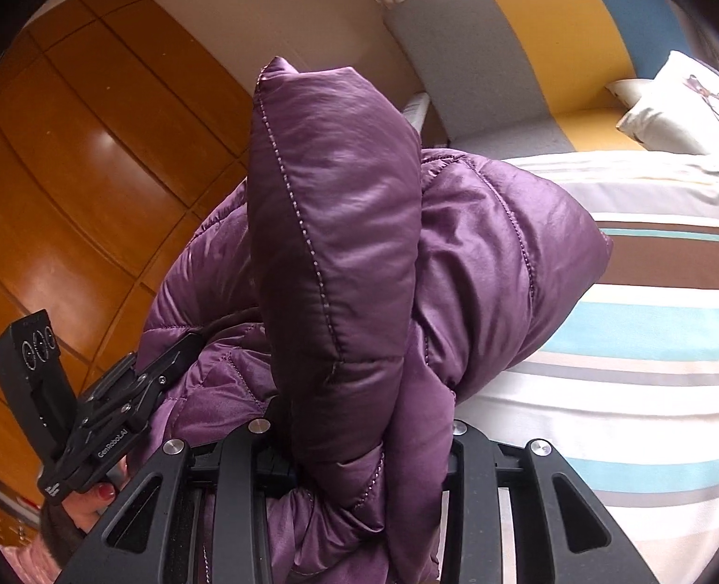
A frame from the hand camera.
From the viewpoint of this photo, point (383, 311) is 6.4cm away.
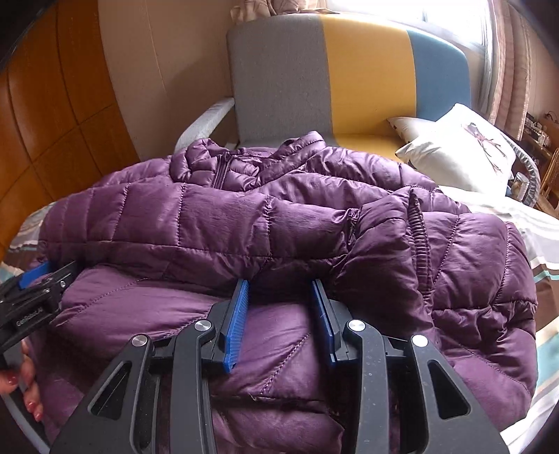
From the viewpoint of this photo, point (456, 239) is 10.5cm away.
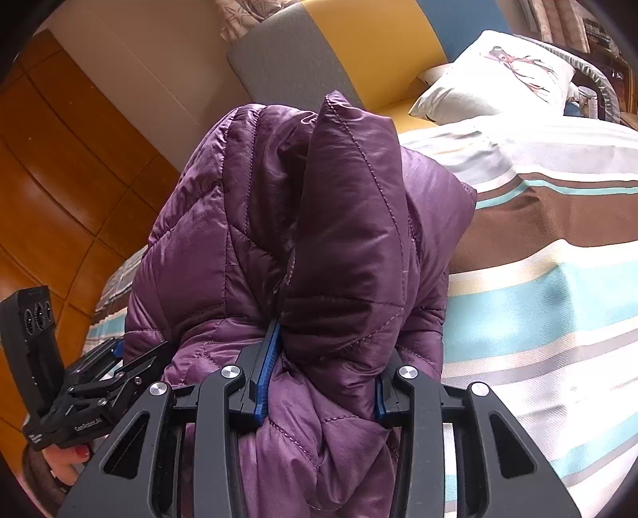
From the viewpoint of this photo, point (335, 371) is 8.1cm away.
